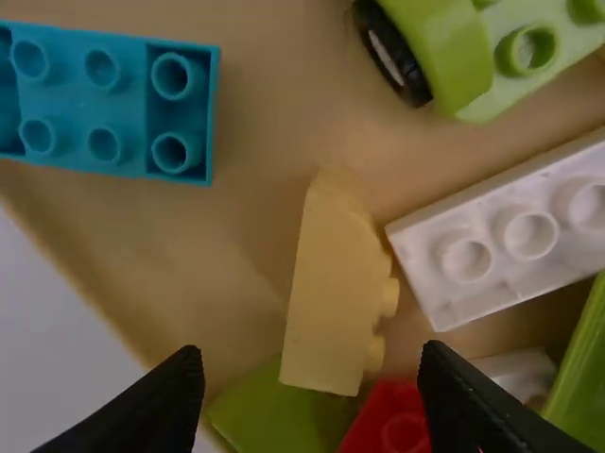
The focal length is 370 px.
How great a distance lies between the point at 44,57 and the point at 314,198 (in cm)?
7.0

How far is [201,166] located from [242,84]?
0.026 m

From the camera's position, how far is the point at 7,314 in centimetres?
13.9

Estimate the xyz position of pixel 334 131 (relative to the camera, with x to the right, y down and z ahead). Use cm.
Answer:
(0.6, -2.7, 10.2)

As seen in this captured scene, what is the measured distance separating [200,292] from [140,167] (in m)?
0.048

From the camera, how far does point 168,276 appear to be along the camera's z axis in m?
0.122

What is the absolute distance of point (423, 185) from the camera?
0.104 meters

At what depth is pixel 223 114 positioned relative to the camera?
0.104 meters

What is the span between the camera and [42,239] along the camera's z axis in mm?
118

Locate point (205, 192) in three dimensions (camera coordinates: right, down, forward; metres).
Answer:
(-0.032, -0.011, 0.111)

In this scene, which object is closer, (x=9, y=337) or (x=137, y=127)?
(x=137, y=127)

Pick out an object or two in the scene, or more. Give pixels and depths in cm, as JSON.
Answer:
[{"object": "white brick", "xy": [501, 226], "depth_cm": 9.4}, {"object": "pale yellow block", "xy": [331, 293], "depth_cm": 8.4}]

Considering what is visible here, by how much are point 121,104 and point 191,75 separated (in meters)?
0.021

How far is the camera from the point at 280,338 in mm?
125

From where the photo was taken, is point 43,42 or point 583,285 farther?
point 583,285

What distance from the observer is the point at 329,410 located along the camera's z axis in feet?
0.380

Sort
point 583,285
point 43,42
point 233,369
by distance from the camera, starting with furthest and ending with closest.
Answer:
point 233,369 → point 583,285 → point 43,42

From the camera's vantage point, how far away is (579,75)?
0.092 meters
